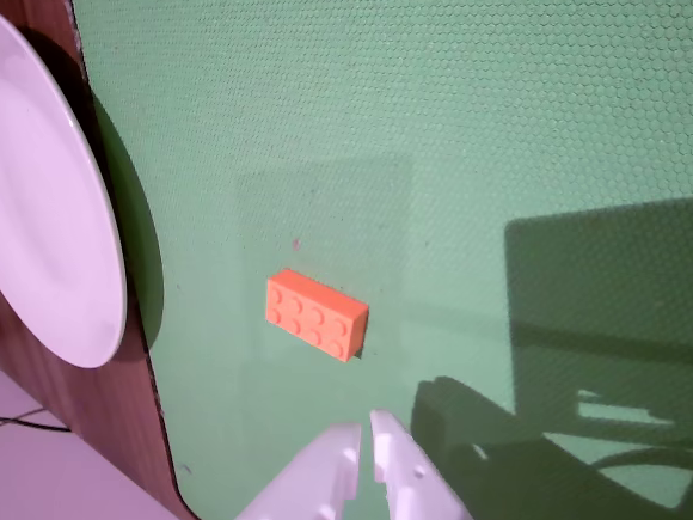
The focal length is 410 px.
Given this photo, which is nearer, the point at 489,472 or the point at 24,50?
the point at 489,472

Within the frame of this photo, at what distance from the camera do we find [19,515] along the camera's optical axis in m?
0.32

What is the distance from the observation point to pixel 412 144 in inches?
4.44

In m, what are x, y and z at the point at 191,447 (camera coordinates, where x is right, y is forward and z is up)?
(-0.093, 0.240, -0.113)

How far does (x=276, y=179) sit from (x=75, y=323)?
18.3 centimetres

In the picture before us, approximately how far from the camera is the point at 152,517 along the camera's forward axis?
30.5 cm

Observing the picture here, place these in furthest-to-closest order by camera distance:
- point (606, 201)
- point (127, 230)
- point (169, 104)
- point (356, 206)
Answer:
1. point (127, 230)
2. point (169, 104)
3. point (356, 206)
4. point (606, 201)

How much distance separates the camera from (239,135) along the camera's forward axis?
0.474 feet

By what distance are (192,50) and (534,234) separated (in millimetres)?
125

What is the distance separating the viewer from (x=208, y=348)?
0.647ft

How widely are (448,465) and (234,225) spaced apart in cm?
11.5

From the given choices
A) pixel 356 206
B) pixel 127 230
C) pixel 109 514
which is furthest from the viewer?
pixel 109 514

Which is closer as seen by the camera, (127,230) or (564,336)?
(564,336)

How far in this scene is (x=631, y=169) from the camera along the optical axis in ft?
0.30

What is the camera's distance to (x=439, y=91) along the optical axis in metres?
0.10

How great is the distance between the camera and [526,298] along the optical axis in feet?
0.36

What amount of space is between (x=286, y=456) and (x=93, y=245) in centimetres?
14.8

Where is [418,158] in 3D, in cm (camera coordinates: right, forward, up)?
(1.9, 11.3, 2.7)

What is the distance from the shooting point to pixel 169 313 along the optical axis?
207 millimetres

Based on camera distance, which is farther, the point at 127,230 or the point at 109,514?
the point at 109,514

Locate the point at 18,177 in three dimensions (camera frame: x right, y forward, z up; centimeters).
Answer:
(-19.7, 23.9, 5.0)

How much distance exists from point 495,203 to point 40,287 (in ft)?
0.94

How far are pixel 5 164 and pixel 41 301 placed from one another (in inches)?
3.47
